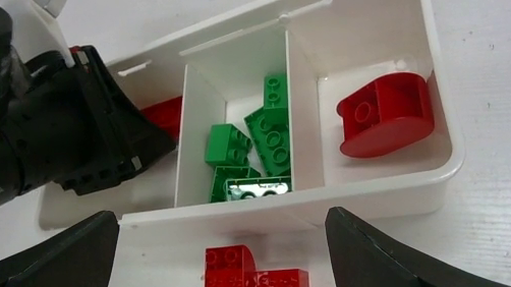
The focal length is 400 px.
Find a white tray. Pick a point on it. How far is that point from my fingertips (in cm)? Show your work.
Where the fingertips would meet: pixel (221, 218), depth ≈ 14.9 cm
White tray: pixel (356, 24), depth ≈ 26.3 cm
Forward = object depth - fingertip depth = 26.3 - 14.9 = 11.4 cm
Right of the fingertips ≈ 8.5 cm
Down from the fingertips ≈ -11.2 cm
Distance = √(forward² + right² + down²) = √(11.4² + 8.5² + (-11.2)²) = 18.1 cm
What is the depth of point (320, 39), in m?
0.282
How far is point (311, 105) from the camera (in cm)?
29.7
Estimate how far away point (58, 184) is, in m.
0.327
